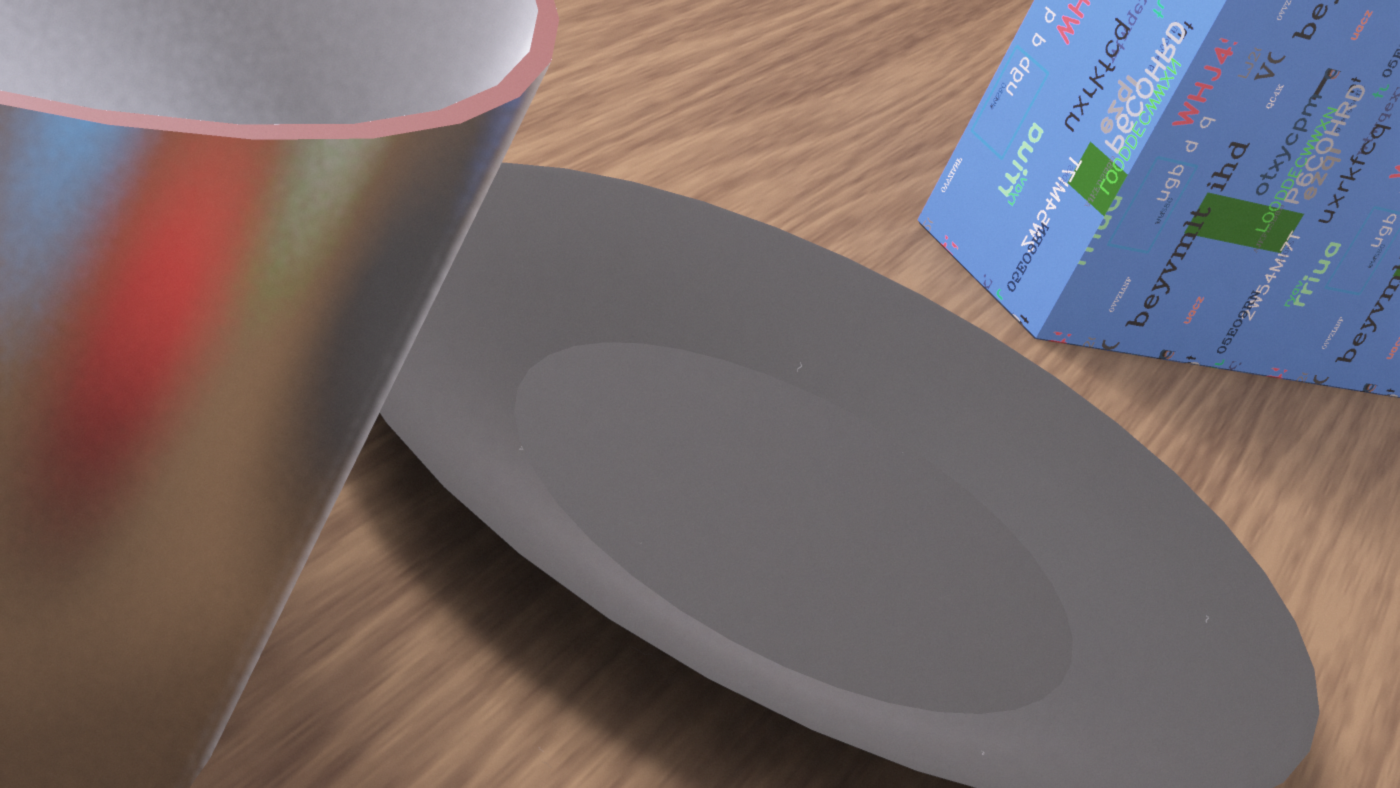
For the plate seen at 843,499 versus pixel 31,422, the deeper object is the plate seen at 843,499.
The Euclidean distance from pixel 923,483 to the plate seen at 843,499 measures 3 cm.
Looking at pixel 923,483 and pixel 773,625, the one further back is pixel 923,483.
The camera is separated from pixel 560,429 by 51 cm.
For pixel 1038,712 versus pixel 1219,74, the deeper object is pixel 1219,74.
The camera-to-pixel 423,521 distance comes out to 46 cm.
